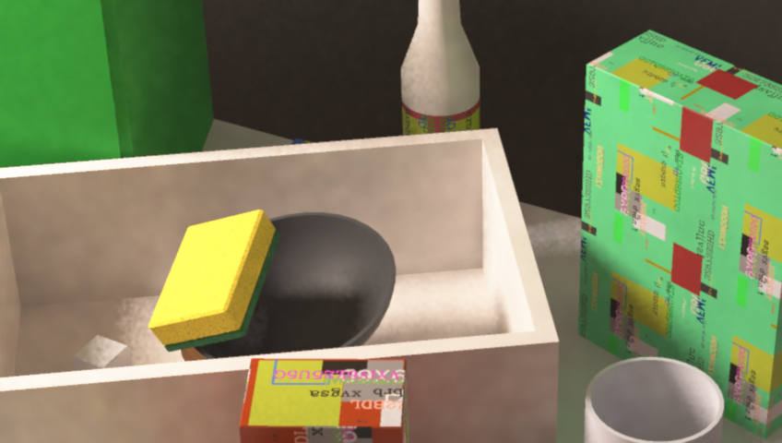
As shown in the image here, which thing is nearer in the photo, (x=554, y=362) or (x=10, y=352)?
(x=554, y=362)

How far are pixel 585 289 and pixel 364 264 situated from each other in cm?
16.1

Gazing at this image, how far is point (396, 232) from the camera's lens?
4.678 feet

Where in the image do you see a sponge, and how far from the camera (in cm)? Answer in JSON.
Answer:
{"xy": [215, 281], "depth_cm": 125.9}

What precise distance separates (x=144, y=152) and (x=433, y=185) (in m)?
0.219

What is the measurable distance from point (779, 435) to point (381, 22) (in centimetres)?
70.6

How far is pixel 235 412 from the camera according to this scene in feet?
3.902

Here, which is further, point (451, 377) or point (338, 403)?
point (451, 377)

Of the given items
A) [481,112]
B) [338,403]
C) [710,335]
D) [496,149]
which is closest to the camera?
[338,403]

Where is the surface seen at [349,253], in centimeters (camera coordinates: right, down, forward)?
(-3.0, 2.3, 134.3)

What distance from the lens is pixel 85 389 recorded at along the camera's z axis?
1167mm

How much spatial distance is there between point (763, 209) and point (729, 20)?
1.603 ft

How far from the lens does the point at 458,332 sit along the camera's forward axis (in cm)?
138.7

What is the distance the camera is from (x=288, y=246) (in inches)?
53.45

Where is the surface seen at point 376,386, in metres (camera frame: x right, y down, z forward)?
(-0.008, 0.096, 1.096)

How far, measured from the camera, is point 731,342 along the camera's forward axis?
1.265 metres

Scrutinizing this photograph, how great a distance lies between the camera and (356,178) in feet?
4.578

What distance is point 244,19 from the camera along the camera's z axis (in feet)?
6.317
